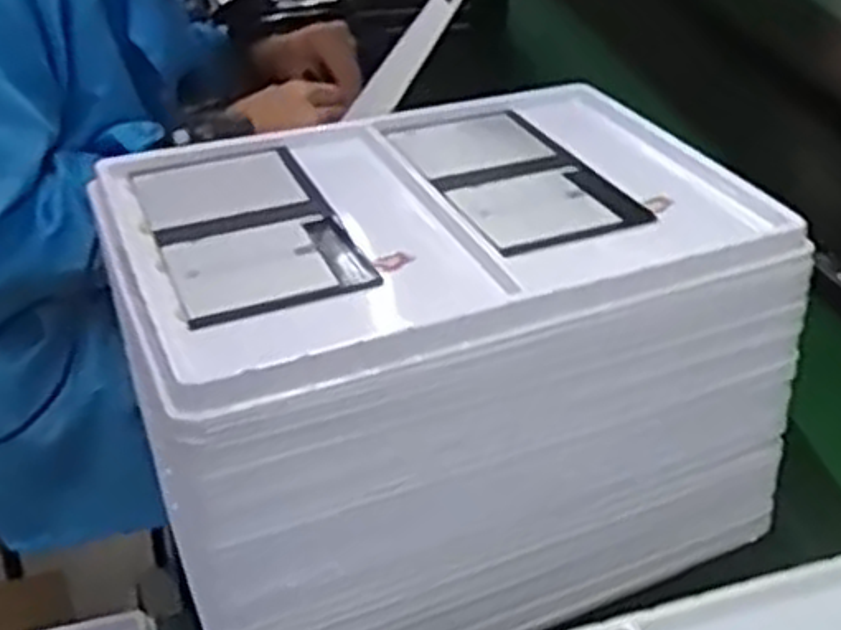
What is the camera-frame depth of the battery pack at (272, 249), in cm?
56.3
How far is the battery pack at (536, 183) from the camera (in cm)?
62.6
